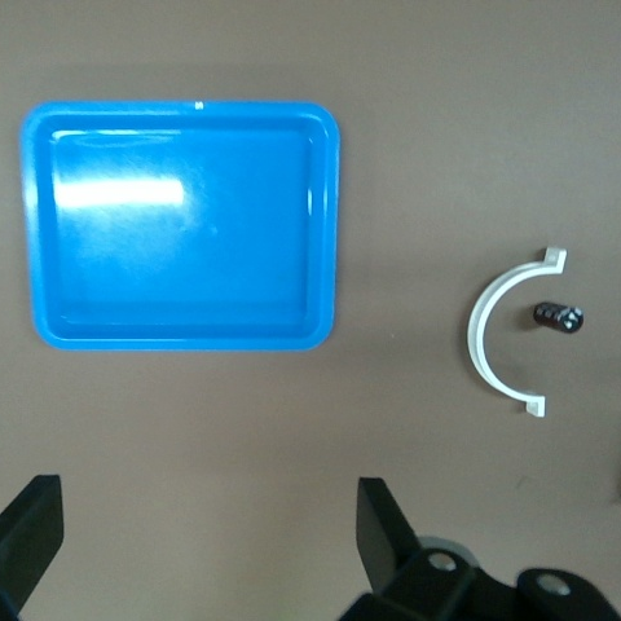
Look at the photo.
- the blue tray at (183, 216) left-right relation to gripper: left
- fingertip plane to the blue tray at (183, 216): 16.3 in
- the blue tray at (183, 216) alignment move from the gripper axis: 2.2 in to the left, 5.4 in up
